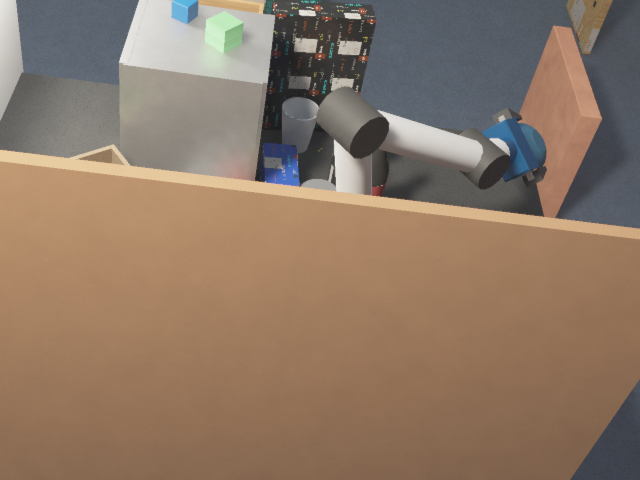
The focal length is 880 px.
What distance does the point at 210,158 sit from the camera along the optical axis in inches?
60.98

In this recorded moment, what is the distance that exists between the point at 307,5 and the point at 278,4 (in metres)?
0.057

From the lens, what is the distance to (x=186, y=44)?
1480 millimetres

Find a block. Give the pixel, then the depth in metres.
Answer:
(184, 10), 1.505 metres

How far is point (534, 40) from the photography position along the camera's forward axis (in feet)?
13.436

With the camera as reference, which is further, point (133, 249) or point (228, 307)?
point (228, 307)

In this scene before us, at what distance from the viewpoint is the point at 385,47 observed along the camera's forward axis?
3863 mm

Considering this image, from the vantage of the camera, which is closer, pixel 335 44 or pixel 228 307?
pixel 228 307

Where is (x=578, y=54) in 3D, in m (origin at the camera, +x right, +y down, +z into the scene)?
(0.905, -0.649, 3.087)

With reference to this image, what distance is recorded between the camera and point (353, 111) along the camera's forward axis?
1.219 meters

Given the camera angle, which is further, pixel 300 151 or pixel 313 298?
pixel 300 151

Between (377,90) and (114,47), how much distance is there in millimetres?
1081

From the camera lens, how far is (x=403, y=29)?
3990 millimetres

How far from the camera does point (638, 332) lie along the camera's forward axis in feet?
4.107

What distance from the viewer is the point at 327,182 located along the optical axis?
160.3 cm

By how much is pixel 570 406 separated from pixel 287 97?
83.2cm

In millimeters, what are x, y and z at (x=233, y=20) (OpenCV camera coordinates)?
(-144, -366, 1472)

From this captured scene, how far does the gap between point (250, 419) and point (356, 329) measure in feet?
0.936

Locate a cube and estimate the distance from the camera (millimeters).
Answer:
(224, 32), 1448 millimeters
